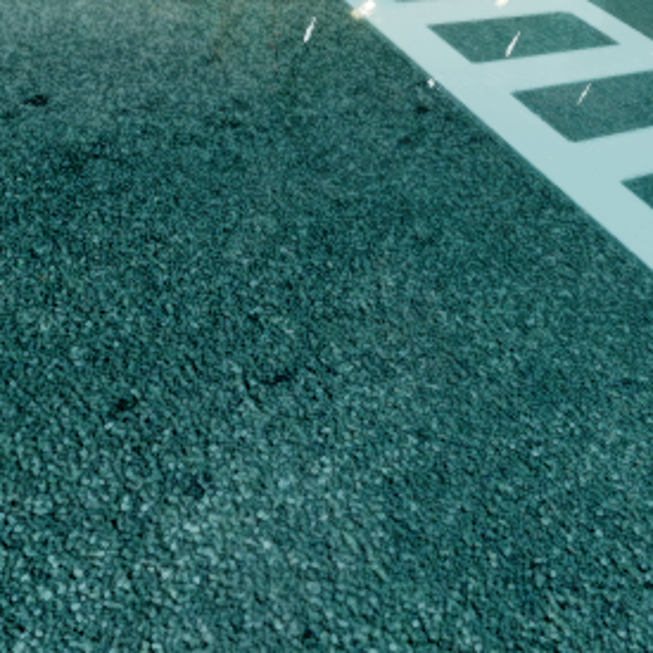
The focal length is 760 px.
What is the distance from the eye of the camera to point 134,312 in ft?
13.4

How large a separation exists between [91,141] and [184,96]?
0.87 meters

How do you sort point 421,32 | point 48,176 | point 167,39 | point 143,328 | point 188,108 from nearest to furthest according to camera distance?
point 143,328
point 48,176
point 188,108
point 167,39
point 421,32

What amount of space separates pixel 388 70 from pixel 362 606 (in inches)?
182

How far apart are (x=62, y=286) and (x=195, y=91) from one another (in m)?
2.25

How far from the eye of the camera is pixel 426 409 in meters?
3.77

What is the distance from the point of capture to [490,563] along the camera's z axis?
10.6ft

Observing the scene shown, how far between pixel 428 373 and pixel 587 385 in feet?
2.79

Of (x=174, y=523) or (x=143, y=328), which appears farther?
(x=143, y=328)

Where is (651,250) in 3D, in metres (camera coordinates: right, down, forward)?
(2.17, -0.51, 4.81)

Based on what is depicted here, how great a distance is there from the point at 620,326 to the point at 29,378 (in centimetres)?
312

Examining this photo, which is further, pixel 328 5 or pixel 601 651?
pixel 328 5

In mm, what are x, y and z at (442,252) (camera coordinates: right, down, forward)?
(734, -471, 4624)

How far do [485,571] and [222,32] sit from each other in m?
5.12

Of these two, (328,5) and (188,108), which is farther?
(328,5)

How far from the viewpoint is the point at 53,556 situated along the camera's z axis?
317cm

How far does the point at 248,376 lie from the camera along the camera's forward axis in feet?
12.6

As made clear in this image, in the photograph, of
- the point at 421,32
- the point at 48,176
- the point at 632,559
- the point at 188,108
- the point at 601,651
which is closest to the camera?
the point at 601,651

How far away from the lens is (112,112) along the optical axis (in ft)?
17.8

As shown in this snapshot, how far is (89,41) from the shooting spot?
617cm

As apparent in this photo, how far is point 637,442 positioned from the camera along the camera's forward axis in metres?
3.71

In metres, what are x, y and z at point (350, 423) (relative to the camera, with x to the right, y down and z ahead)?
(0.13, 0.44, 3.69)

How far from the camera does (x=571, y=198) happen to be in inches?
203
